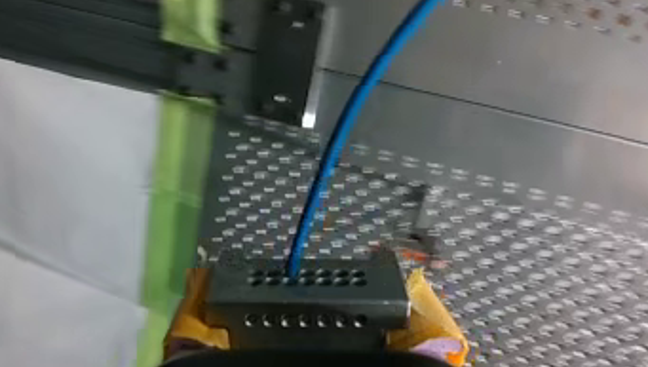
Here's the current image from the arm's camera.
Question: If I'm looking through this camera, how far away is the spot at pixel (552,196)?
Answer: 45.1 cm

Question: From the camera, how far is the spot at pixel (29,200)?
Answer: 56.8 cm

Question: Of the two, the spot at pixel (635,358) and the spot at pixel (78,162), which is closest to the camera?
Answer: the spot at pixel (635,358)

